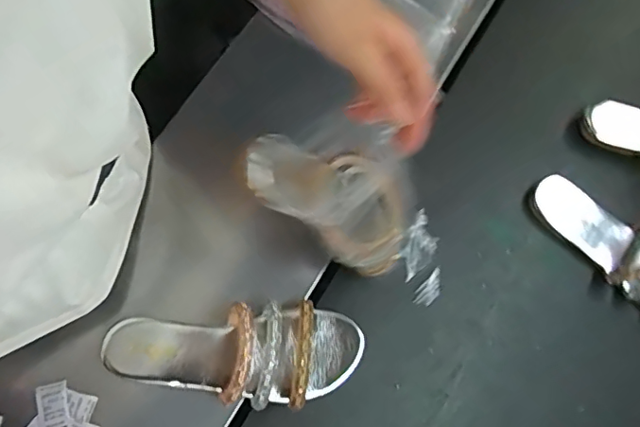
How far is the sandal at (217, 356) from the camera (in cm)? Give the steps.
Endpoints: (101, 357), (364, 352)
Physical size ≈ 24.4 cm
Apparent size = √((364 - 101)² + (357 - 352)²) = 263 px
Focal length ≈ 530 px
Distance = focal length × physical size / apparent size = 530 × 24.4 / 263 = 49.2 cm
